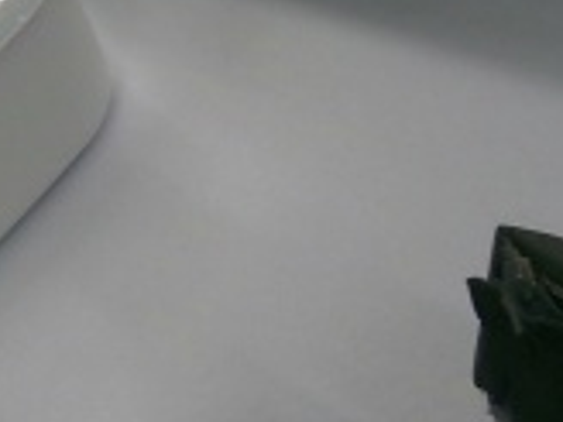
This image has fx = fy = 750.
> Range to point (516,265)? Roughly is fine.
0.09 metres.
> Camera distance of point (156,313)? Roughly is fine.
0.18 metres.
> At what distance from the camera does point (506,176) appear? Roughly is fine.
0.19 metres.
> Between point (513,403) and point (39,262), which is further from where the shot was taken?
Point (39,262).
> how far apart point (128,101) and point (506,176)
Roughly is fine.
0.10 metres.
> Estimate, in the real 3D scene, the distance from point (516,265) to point (156,313). Roughly is fine.
0.11 metres.
